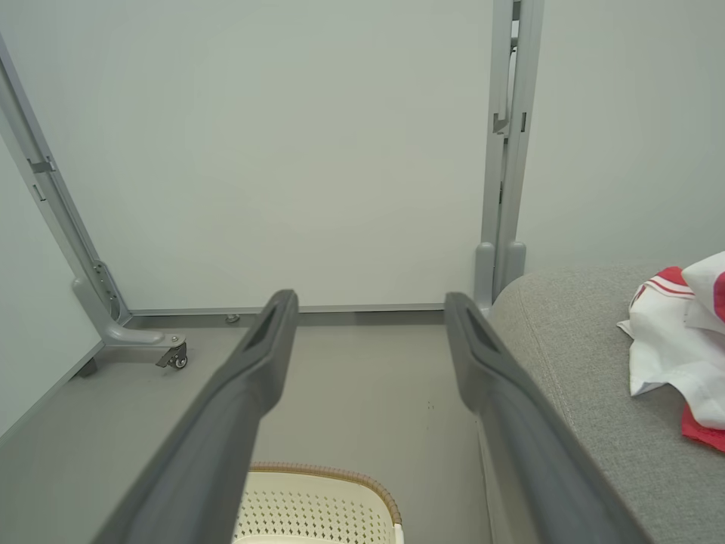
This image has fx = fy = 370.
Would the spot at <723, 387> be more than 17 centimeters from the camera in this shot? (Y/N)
Y
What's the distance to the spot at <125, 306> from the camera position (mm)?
approximately 1009 millimeters
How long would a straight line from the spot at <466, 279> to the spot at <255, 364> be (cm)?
approximately 82.8 centimeters
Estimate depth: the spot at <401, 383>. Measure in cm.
approximately 79.4 centimeters
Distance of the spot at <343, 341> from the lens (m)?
approximately 0.937 meters
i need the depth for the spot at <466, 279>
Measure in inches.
approximately 34.1 inches
